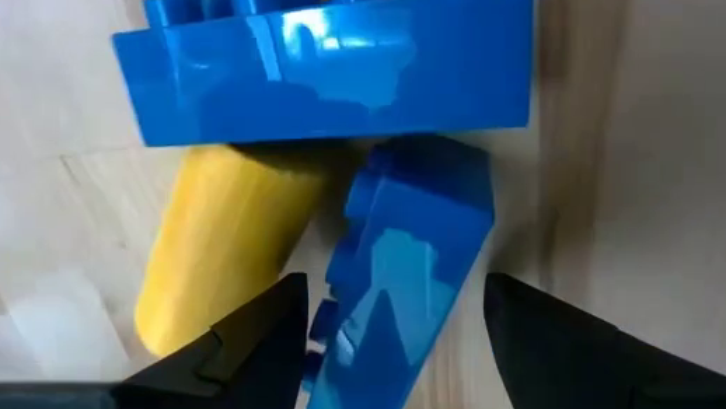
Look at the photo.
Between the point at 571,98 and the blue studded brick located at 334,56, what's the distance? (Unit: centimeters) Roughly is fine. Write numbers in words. five centimetres
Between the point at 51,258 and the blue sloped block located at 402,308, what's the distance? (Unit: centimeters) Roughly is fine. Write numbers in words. eleven centimetres
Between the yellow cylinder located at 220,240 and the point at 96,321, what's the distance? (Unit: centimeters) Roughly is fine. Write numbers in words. eight centimetres
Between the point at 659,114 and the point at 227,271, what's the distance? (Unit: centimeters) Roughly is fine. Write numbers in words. nine centimetres
